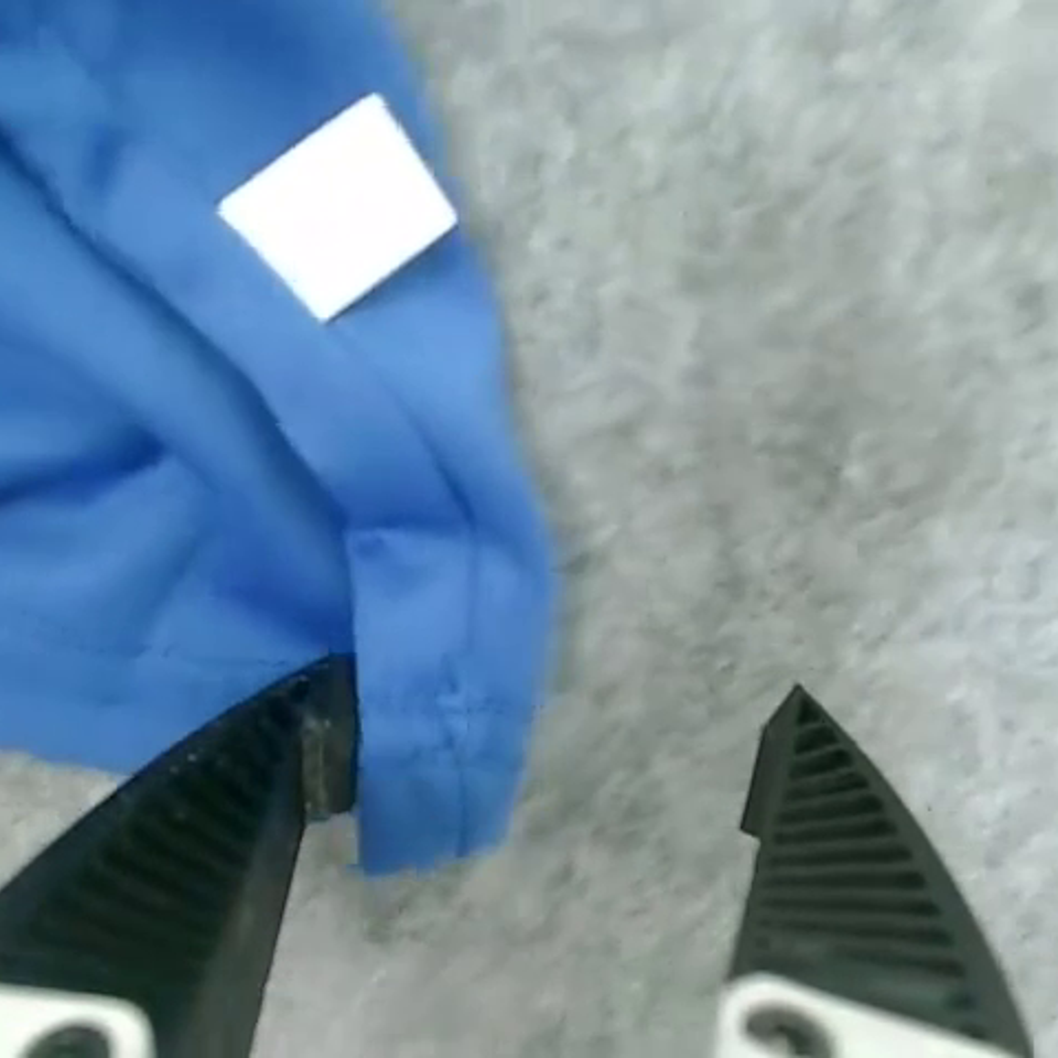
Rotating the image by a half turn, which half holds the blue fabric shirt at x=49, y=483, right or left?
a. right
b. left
a. right
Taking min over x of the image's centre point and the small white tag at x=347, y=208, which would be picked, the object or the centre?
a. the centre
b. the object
b. the object
